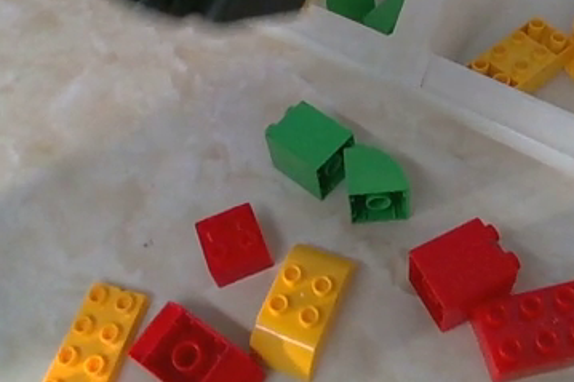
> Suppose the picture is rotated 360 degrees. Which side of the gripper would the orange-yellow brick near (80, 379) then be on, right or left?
left
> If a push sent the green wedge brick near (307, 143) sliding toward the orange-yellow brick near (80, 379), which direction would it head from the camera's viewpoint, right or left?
left
